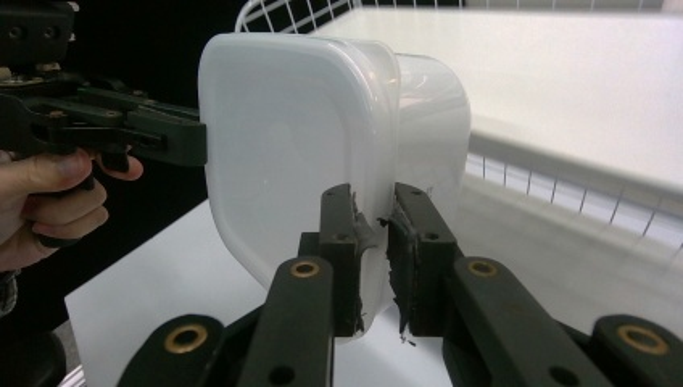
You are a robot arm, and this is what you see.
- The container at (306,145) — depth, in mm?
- about 145 millimetres
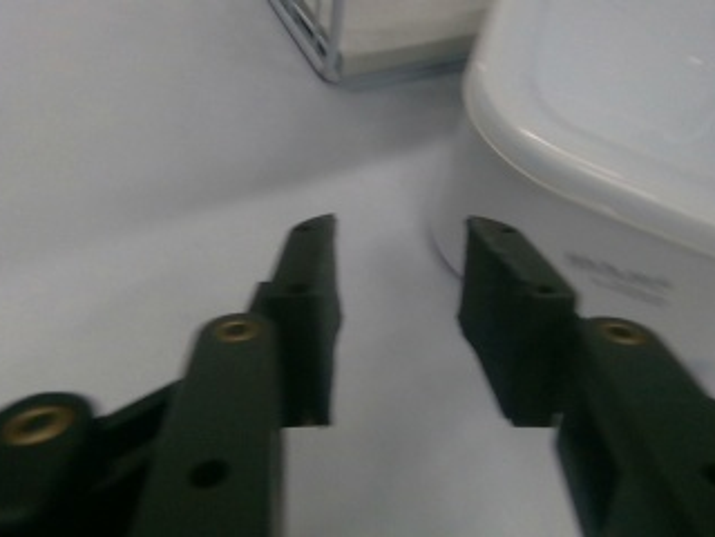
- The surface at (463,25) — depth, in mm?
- about 210 millimetres
